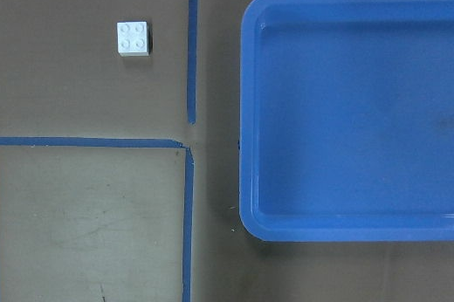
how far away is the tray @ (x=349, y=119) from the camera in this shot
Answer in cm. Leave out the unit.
45.8
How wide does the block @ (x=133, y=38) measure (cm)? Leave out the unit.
3.8
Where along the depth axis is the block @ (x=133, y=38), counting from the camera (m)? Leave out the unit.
0.448
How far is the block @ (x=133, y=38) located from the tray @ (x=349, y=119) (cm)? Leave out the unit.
26.0
